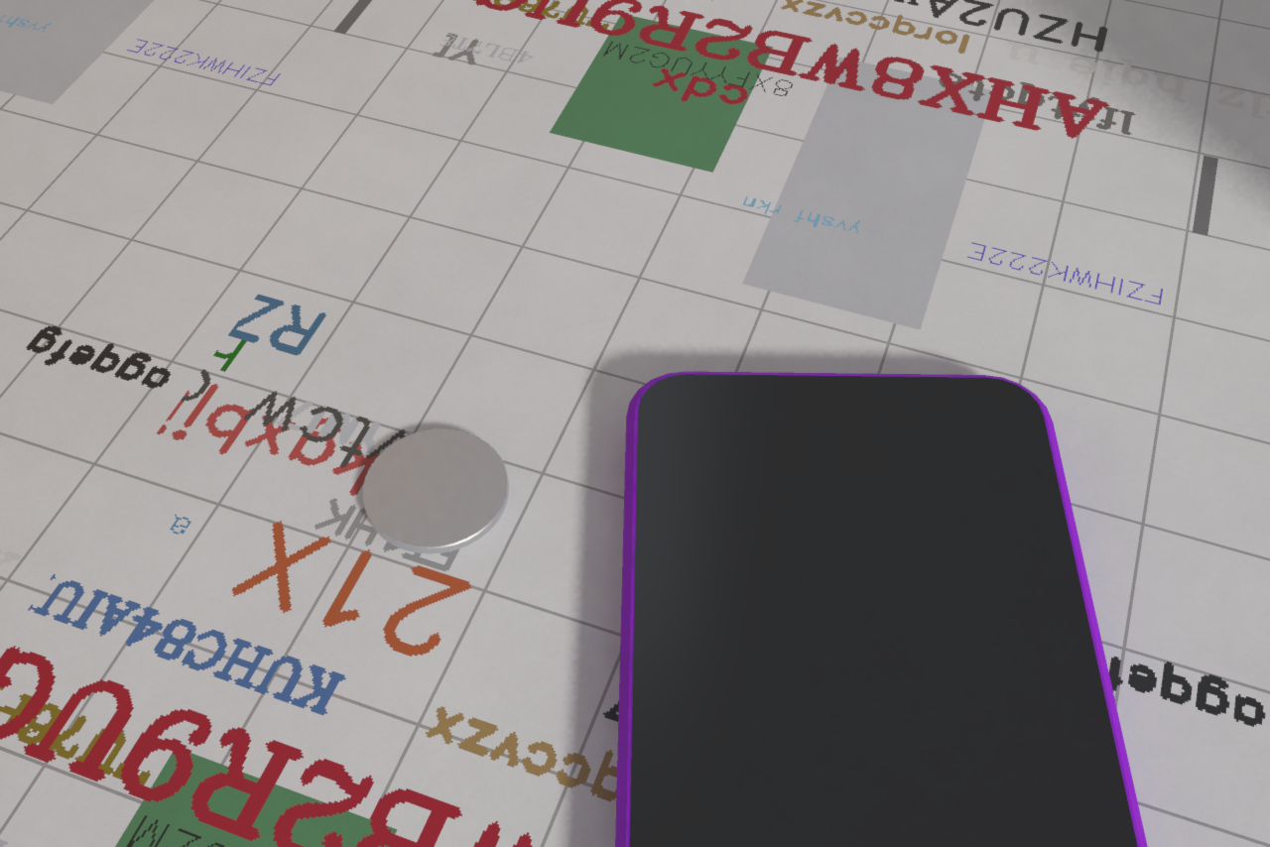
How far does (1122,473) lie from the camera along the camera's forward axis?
0.224 metres

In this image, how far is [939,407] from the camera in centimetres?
22.3

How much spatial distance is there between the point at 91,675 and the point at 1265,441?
20.0 centimetres

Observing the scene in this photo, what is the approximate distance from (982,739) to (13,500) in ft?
0.533

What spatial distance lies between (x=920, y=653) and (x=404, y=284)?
0.121m

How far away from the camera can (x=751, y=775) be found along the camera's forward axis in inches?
7.21

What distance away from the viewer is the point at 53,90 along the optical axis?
0.287 meters

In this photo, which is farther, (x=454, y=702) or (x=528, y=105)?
(x=528, y=105)

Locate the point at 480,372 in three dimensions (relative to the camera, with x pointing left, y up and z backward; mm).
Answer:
(28, 9, -238)

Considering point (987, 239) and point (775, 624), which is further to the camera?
point (987, 239)

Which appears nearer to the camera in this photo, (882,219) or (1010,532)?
(1010,532)

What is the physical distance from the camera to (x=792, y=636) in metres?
0.196

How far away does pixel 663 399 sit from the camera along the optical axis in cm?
22.4

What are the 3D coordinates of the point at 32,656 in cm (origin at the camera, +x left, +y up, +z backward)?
(9.4, -3.6, -20.4)

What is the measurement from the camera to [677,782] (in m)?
0.183

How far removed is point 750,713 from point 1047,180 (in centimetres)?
14.0

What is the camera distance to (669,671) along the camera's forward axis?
0.633 feet
